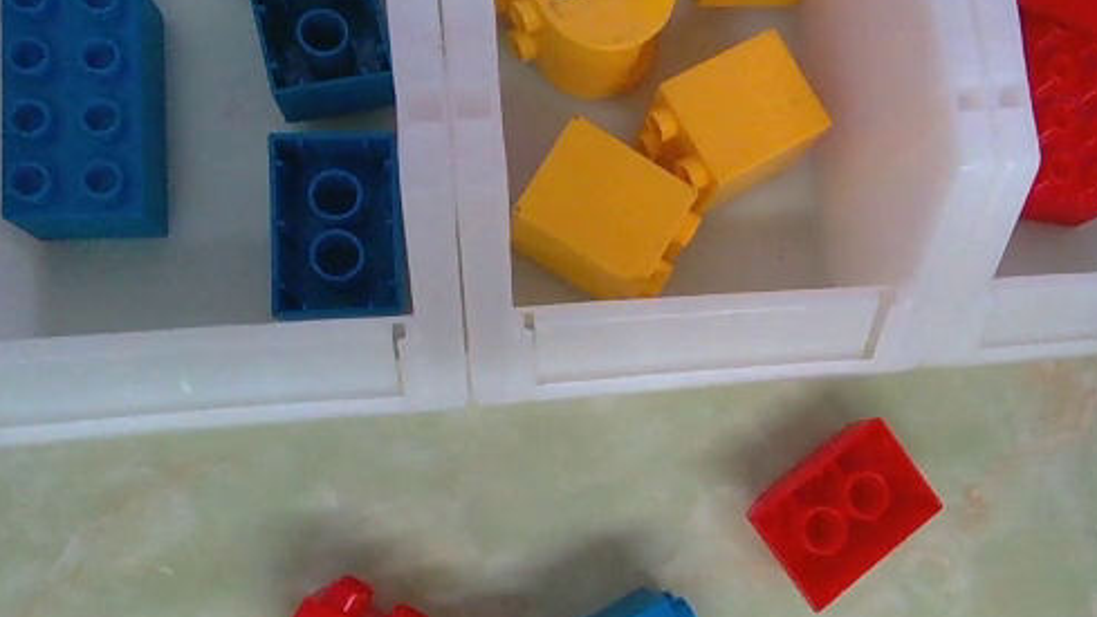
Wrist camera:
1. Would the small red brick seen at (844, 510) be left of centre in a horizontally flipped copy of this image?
yes
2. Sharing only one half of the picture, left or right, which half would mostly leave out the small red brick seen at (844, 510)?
left
